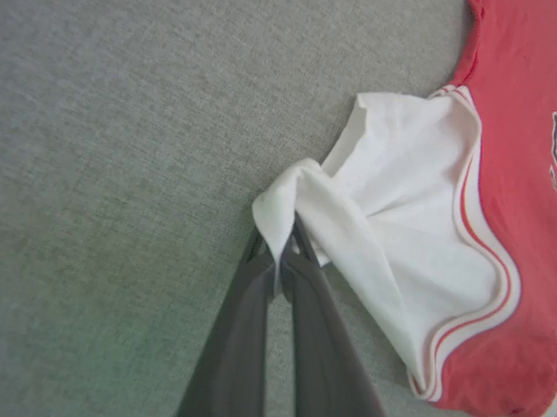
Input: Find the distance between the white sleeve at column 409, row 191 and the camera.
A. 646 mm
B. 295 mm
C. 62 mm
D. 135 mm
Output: D
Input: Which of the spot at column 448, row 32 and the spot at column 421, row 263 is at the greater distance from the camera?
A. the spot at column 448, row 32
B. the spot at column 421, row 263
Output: A
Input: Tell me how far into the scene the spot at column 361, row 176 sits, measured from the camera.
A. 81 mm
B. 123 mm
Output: B
